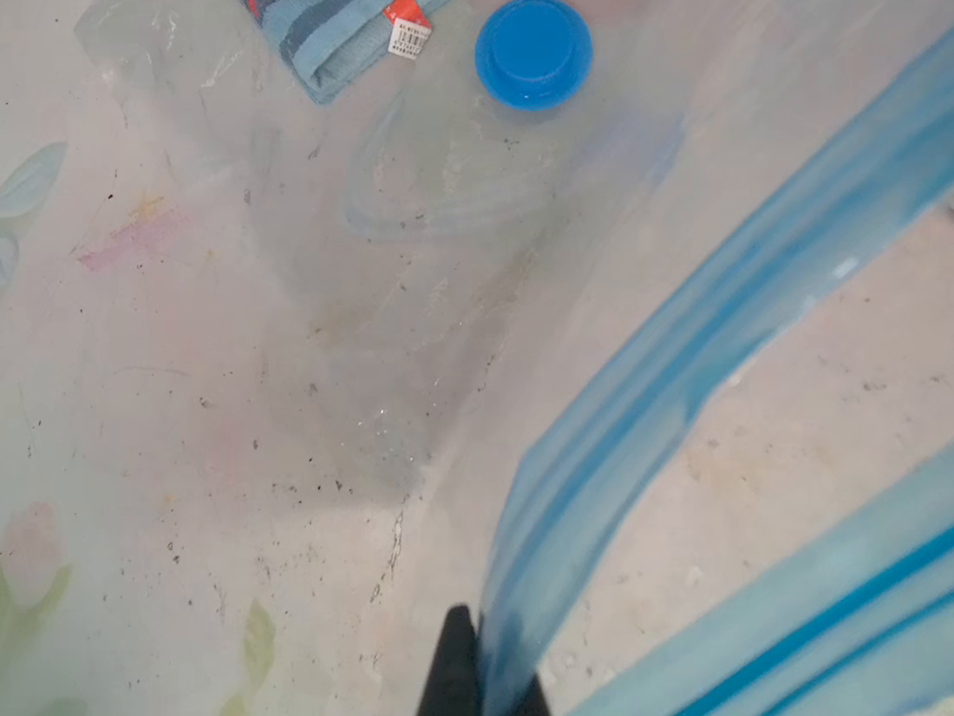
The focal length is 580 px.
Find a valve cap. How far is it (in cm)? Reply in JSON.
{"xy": [534, 52], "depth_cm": 26.1}
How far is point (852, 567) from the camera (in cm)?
20.4
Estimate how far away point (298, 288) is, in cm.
28.5
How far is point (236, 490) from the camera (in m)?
0.270
